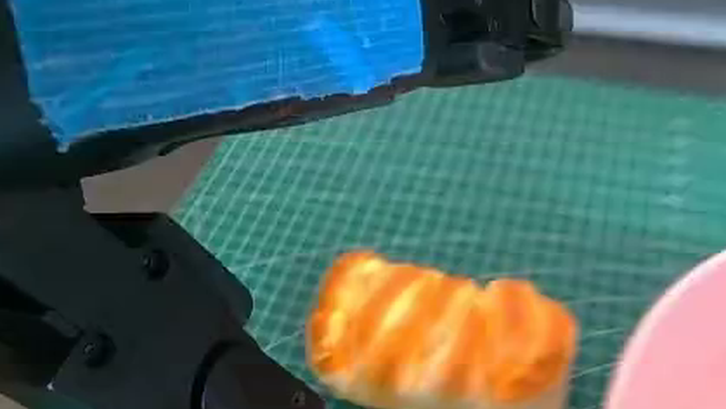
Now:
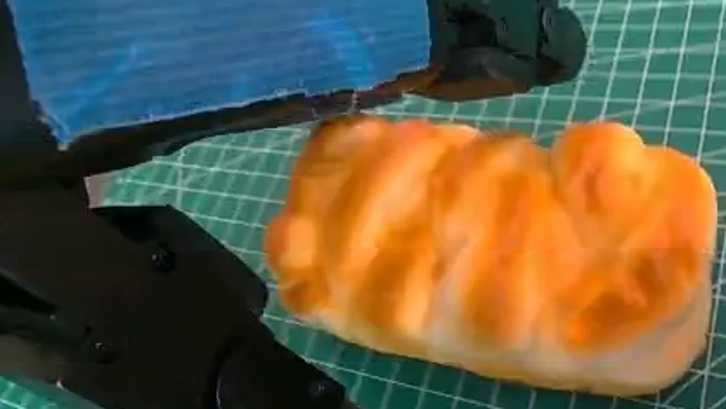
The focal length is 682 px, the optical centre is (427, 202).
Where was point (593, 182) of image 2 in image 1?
[515, 314]
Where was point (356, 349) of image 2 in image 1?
[346, 404]
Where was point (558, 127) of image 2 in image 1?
[480, 273]
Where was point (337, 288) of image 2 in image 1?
[354, 360]
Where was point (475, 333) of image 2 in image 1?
[442, 392]
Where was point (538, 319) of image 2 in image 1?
[480, 386]
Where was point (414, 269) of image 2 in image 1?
[409, 352]
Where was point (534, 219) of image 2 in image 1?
[482, 330]
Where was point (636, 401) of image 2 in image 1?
out of view
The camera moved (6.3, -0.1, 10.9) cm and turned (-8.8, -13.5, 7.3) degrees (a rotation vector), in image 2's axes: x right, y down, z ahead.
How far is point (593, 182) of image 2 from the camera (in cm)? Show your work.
In image 1: (515, 314)
Lens distortion: small
With the camera's turn undone = (515, 314) rotated by (8.8, 13.5, -7.3) degrees = (692, 188)
Disparity in x = 692 - 593 = 99 px
Pixels from centre = 692 - 427 = 265 px
Depth = (focal length * move right - pixels from centre * move ahead) / disparity = (682 * 6.3 - 265 * 10.9) / 99 = (4296.6 - 2888.5) / 99 = 1408.1 / 99 = 14.2 cm
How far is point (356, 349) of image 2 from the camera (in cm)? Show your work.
In image 1: (346, 404)
Lens distortion: small
With the camera's turn undone = (346, 404) rotated by (8.8, 13.5, -7.3) degrees = (526, 293)
Disparity in x = 526 - 356 = 170 px
Pixels from centre = 526 - 427 = 99 px
Depth = (focal length * move right - pixels from centre * move ahead) / disparity = (682 * 6.3 - 99 * 10.9) / 170 = (4296.6 - 1079.1) / 170 = 3217.5 / 170 = 18.9 cm
